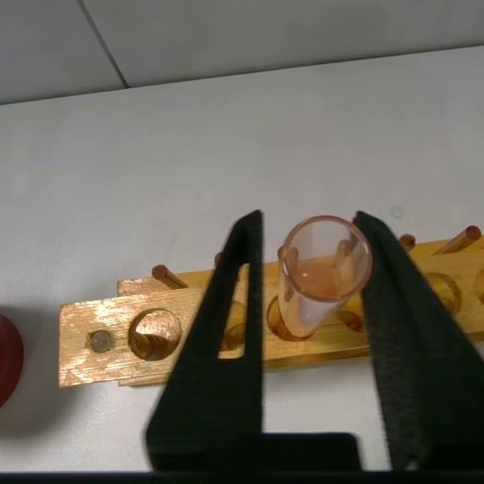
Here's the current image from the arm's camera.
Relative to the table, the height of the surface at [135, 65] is 22 mm.
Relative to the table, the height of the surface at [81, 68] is 25 mm.
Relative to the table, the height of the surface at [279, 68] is 0 mm.
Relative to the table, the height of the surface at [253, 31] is 39 mm.
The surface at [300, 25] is 40 mm above the table.
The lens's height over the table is 276 mm.
